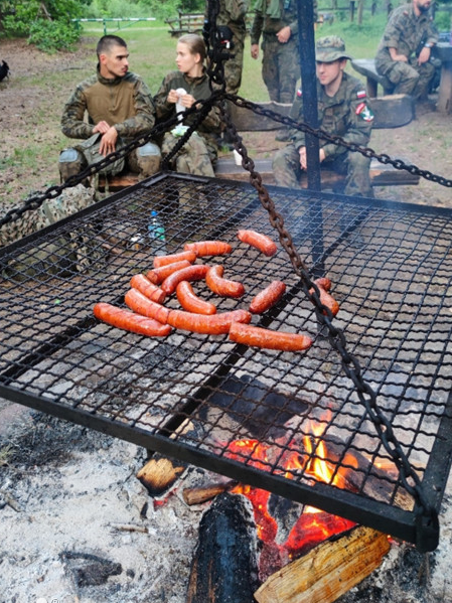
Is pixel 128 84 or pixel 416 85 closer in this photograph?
pixel 128 84

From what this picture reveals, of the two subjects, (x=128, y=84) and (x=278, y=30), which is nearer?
(x=128, y=84)

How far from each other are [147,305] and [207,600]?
1.20 m

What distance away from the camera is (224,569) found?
2.05m

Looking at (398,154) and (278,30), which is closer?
(398,154)

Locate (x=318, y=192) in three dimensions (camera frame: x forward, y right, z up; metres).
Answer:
(3.37, 0.59, 0.69)

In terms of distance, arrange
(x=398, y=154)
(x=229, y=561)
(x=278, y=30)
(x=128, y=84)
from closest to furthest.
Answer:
1. (x=229, y=561)
2. (x=128, y=84)
3. (x=398, y=154)
4. (x=278, y=30)

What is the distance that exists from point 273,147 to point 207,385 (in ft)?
21.7

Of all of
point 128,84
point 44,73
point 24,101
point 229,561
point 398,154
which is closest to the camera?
point 229,561

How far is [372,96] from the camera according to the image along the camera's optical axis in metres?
9.81

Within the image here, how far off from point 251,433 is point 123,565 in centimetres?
80

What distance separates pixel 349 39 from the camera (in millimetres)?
18308

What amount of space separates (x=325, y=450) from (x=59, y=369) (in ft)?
5.69

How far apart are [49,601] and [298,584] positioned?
0.95m

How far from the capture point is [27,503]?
251cm

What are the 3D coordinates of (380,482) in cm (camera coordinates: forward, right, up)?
(240, 69, -81)

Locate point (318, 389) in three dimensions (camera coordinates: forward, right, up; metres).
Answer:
(3.14, 0.54, -0.51)

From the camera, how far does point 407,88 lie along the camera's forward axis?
8.92m

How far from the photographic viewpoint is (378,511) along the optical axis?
1.38 metres

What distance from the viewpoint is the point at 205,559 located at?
2102 millimetres

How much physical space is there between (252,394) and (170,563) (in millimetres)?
1036

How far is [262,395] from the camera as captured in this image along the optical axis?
120 inches

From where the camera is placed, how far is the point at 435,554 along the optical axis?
7.15ft
